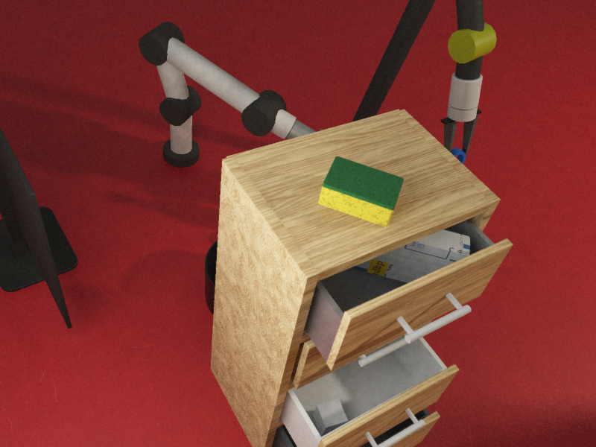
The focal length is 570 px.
Of the cube @ (329,416) and the sponge @ (360,191), which one is farther from the camera?
Answer: The cube.
When you look at this photo, can you tell me which of the two, the spot at pixel (250,434) or the spot at pixel (313,114), is positioned farther away from the camera that took it?
Answer: The spot at pixel (313,114).
Need depth of the spot at pixel (197,32) from the camera.
Answer: Approximately 209.7 centimetres.
Say the depth of the spot at pixel (209,380).
Answer: Approximately 118.3 centimetres.
Need depth of the spot at pixel (275,258) from the camera.
Answer: Approximately 72.0 centimetres.
depth check: the spot at pixel (425,26) beyond the spot at pixel (416,173)? True or false?
Answer: True.
Work out how far the sponge @ (360,191) is from the cube @ (329,416).
Answer: Approximately 43.5 centimetres.
